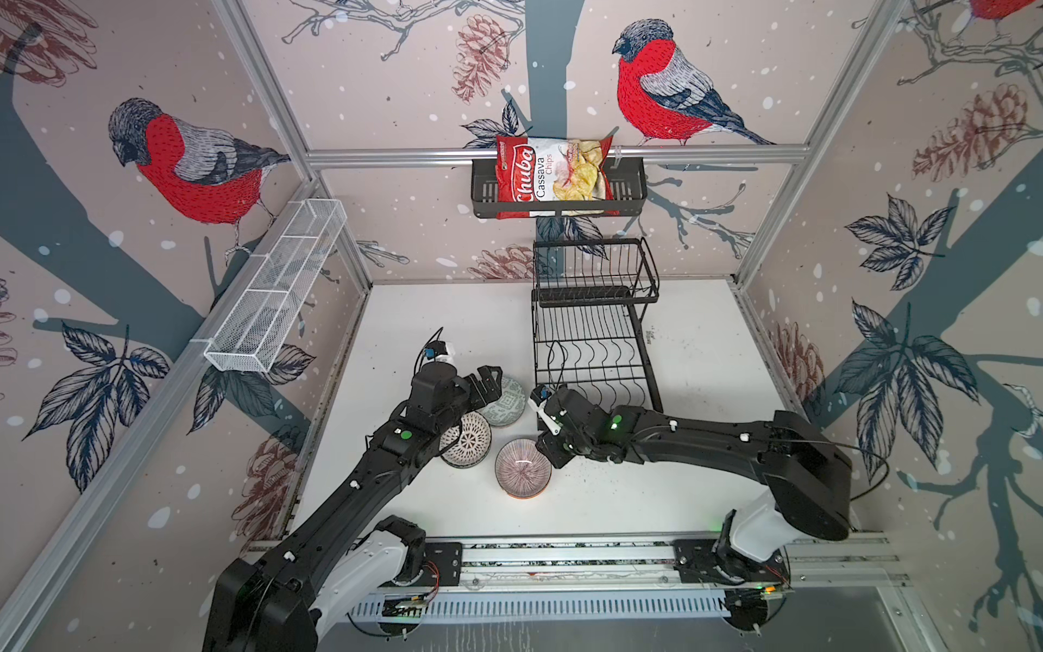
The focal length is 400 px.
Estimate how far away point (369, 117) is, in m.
0.893
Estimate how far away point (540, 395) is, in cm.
75.3
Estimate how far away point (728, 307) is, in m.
1.192
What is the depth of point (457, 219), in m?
1.104
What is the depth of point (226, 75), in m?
0.732
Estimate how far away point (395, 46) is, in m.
0.800
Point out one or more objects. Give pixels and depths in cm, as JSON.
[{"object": "red cassava chips bag", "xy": [528, 169], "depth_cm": 88.3}, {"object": "aluminium mounting rail", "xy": [869, 561], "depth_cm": 76.0}]
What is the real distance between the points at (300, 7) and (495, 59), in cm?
36.9
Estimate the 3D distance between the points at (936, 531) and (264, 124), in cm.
150.2
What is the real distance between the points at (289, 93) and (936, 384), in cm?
135.0
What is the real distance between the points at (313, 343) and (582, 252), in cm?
78.9
